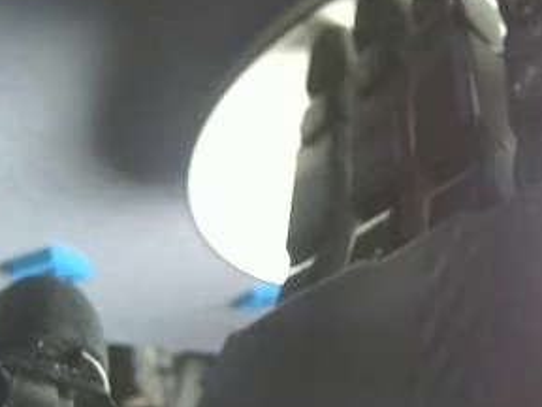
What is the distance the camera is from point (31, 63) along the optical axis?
195 mm

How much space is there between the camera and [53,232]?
30.1 cm

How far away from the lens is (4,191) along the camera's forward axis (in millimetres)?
257

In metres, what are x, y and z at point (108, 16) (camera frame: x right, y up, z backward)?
(-0.048, 0.056, -0.186)

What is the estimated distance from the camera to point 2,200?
263 mm

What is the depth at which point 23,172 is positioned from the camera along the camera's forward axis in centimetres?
24.9

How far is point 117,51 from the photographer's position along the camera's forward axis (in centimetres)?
20.1

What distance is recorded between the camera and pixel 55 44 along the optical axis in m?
0.190

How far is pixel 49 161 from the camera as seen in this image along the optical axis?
0.807ft

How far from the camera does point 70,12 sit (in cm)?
18.1
